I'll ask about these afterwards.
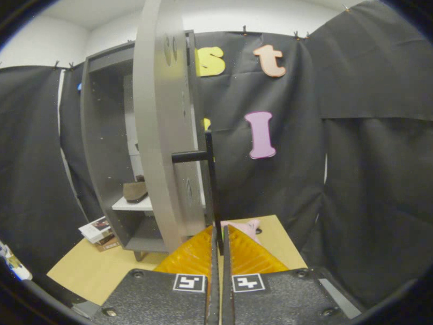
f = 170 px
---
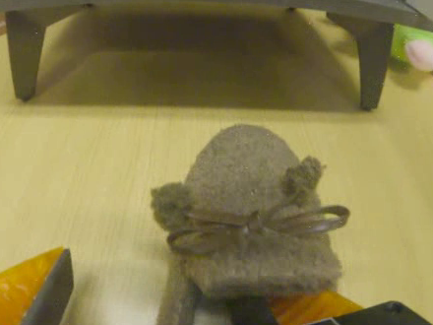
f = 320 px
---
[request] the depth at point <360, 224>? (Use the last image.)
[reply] 20.8 centimetres.
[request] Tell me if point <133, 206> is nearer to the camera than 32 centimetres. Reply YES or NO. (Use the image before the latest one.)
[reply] NO
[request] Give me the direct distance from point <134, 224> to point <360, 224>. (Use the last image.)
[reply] My estimate is 15.6 centimetres.
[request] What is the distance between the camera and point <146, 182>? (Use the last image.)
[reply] It's 21.3 centimetres away.
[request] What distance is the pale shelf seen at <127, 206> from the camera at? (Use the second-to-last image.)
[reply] Close to 51.3 centimetres.
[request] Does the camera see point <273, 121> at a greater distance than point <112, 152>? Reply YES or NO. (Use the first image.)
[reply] YES
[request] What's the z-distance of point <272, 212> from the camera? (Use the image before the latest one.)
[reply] It's about 111.9 centimetres away.
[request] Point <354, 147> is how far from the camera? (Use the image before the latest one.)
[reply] 77.9 centimetres or so.
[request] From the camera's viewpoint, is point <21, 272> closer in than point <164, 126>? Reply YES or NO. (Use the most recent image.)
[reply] YES
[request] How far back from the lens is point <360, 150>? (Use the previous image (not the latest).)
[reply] About 73.3 centimetres.
